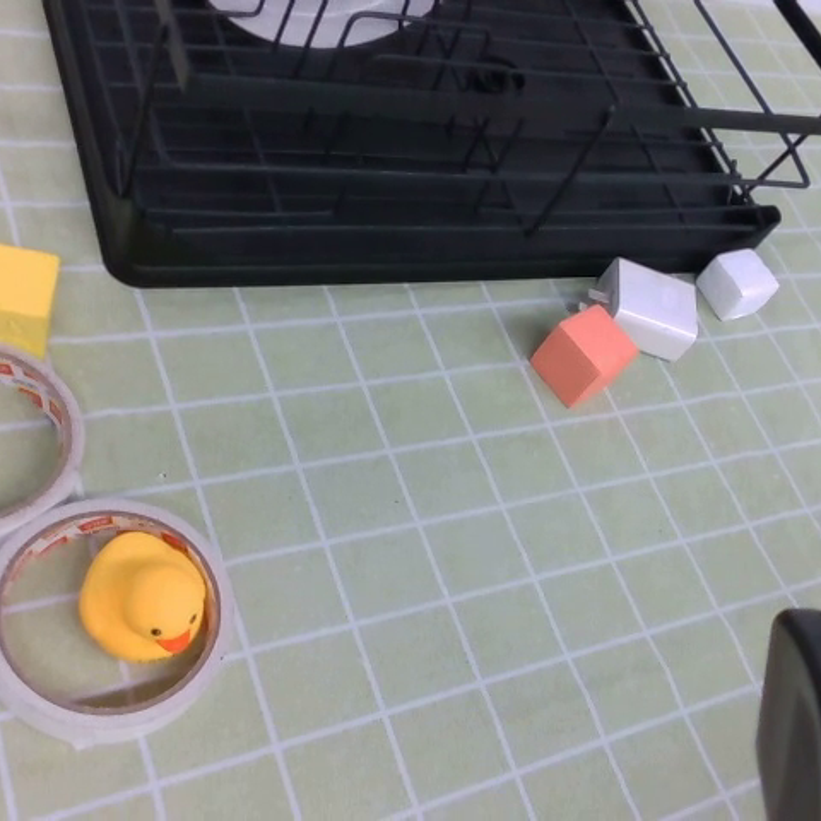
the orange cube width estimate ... 5 centimeters
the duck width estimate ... 5 centimeters
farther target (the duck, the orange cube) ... The orange cube
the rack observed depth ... 67 centimeters
